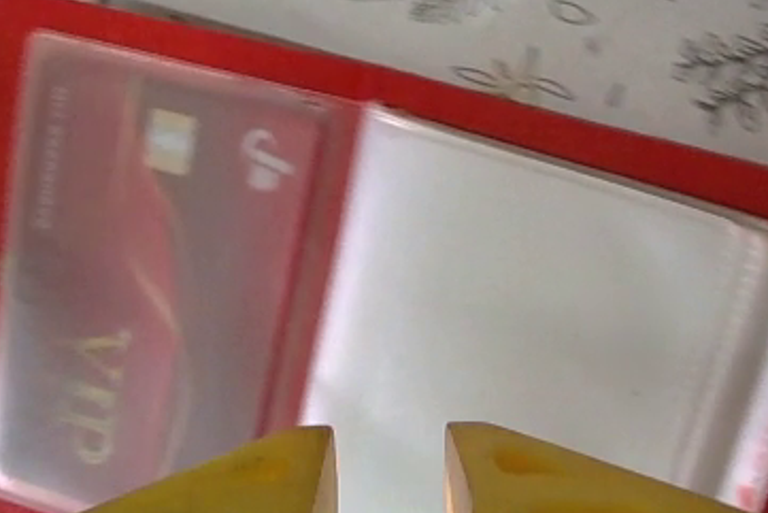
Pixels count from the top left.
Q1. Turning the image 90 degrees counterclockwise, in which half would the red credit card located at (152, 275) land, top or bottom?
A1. bottom

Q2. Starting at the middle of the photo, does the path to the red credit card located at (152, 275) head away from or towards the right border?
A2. away from

